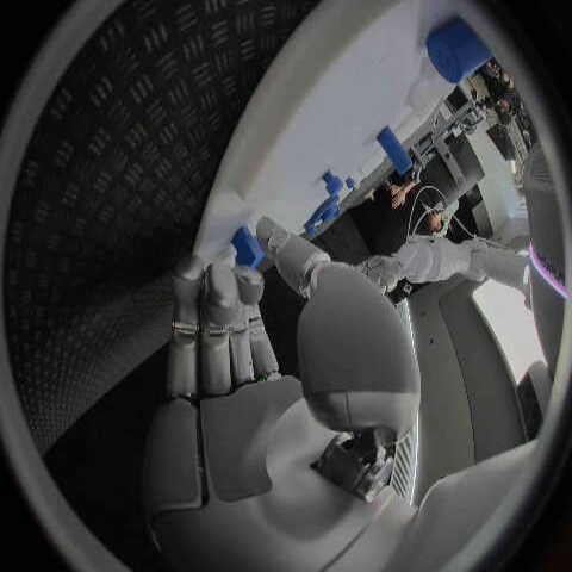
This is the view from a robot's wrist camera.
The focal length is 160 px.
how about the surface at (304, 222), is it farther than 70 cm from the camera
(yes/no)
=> no
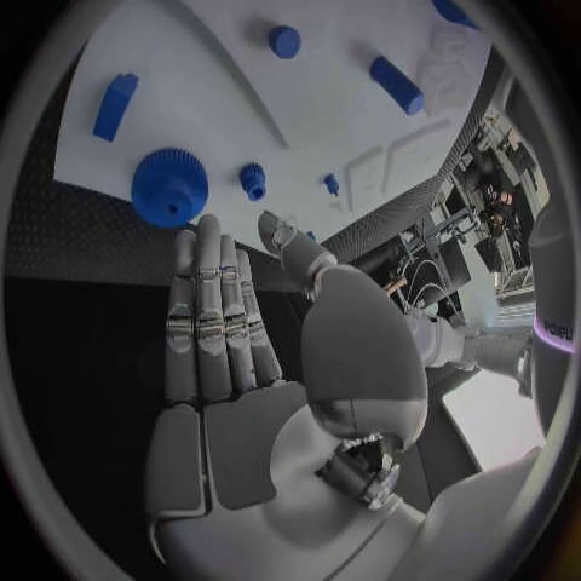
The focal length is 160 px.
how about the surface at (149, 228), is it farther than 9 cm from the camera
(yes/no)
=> yes
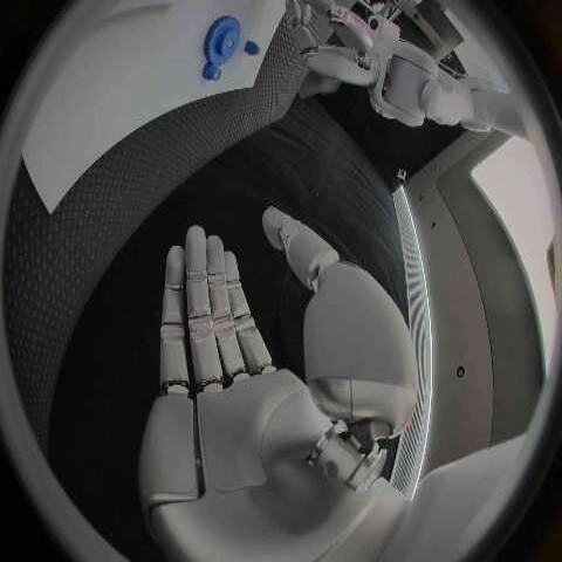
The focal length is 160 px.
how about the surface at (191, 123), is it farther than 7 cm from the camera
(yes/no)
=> yes
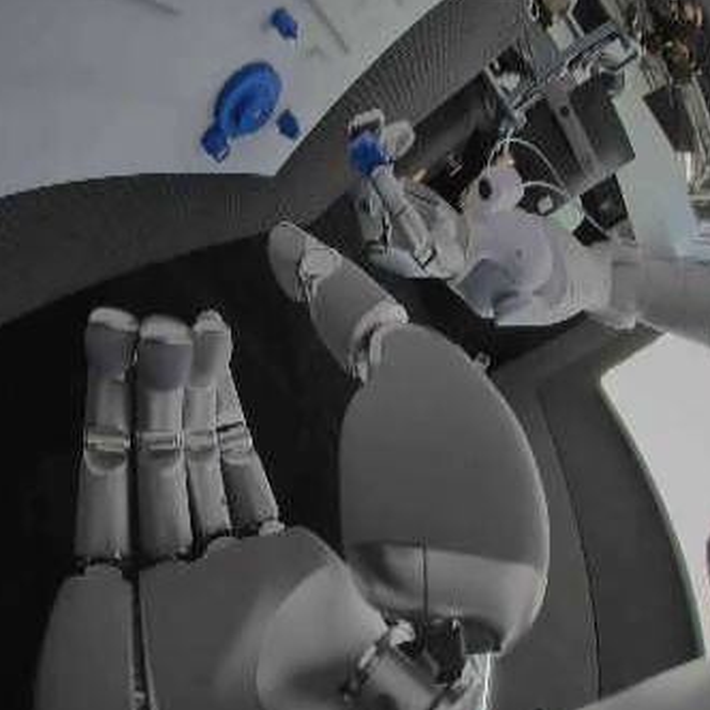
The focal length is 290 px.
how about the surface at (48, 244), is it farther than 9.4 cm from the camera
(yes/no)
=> yes
